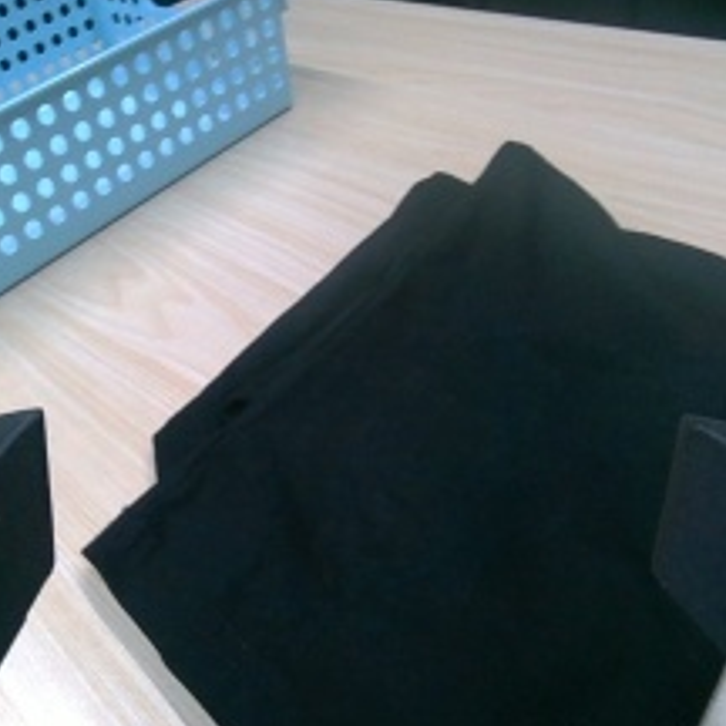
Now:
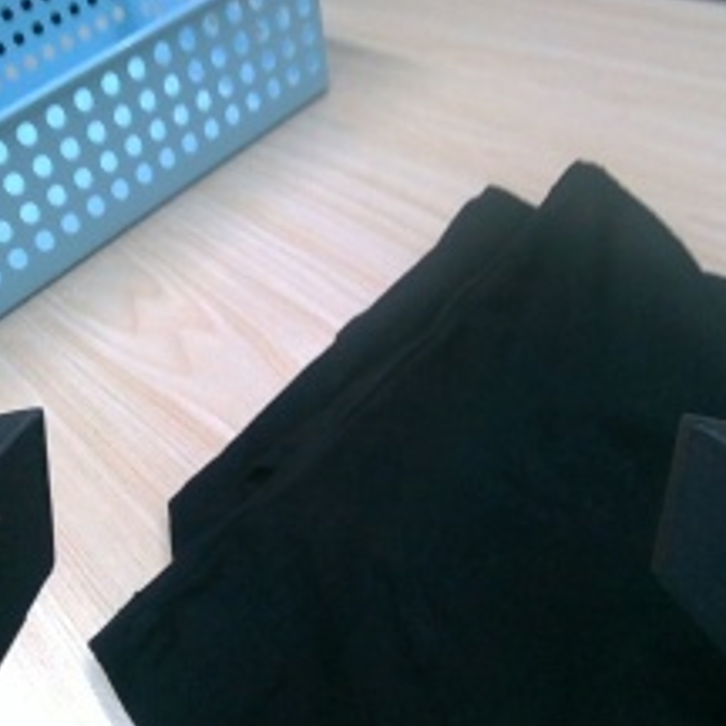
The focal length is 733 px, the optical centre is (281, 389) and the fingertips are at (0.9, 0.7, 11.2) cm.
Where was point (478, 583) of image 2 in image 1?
[429, 474]
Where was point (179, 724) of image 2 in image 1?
[167, 606]
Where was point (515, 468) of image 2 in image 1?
[459, 384]
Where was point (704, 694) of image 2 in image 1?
[621, 539]
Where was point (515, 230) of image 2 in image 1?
[455, 200]
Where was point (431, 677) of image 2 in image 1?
[390, 549]
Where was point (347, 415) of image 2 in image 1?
[313, 351]
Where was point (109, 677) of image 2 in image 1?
[102, 574]
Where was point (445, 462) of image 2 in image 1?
[399, 383]
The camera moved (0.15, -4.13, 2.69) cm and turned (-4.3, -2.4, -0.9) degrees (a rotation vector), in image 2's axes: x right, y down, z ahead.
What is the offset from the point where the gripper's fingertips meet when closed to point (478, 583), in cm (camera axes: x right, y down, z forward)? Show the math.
Same point in image 1: (429, 474)
Lens distortion: small
With the camera's turn undone = (429, 474) rotated by (4.3, 2.4, 0.9) degrees = (459, 422)
Shift in y = 422 - 583 = -161 px
Pixels from centre = 422 - 389 = 33 px
Depth = (focal length × move down - pixels from centre × move ahead) / shift = (733 × (-4.13) - 33 × 2.69) / (-161) = (-3027.29 - 88.77) / (-161) = -3116.06 / (-161) = 19.4 cm
Right of the camera = (x - centre x) × depth / focal length = (478 - 281) × 19.4 / 733 = 5.2 cm
Down from the camera = (y - centre y) × depth / focal length = (583 - 389) × 19.4 / 733 = 5.1 cm
Offset = (right, down, depth) - fingertips = (5.2, 5.1, 19.4) - (0.9, 0.7, 11.2) = (4.3, 4.4, 8.2) cm
Between the fingers? no
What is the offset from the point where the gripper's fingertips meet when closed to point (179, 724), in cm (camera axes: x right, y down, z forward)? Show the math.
Same point in image 1: (167, 606)
Lens distortion: small
With the camera's turn undone = (167, 606) rotated by (4.3, 2.4, 0.9) degrees = (197, 545)
Shift in y = 545 - 724 = -179 px
Pixels from centre = 545 - 389 = 156 px
Depth = (focal length × move down - pixels from centre × move ahead) / shift = (733 × (-4.13) - 156 × 2.69) / (-179) = (-3027.29 - 419.64) / (-179) = -3446.93 / (-179) = 19.3 cm
Right of the camera = (x - centre x) × depth / focal length = (179 - 281) × 19.3 / 733 = -2.7 cm
Down from the camera = (y - centre y) × depth / focal length = (724 - 389) × 19.3 / 733 = 8.8 cm
Offset = (right, down, depth) - fingertips = (-2.7, 8.8, 19.3) - (0.9, 0.7, 11.2) = (-3.6, 8.1, 8.1) cm
Between the fingers? no
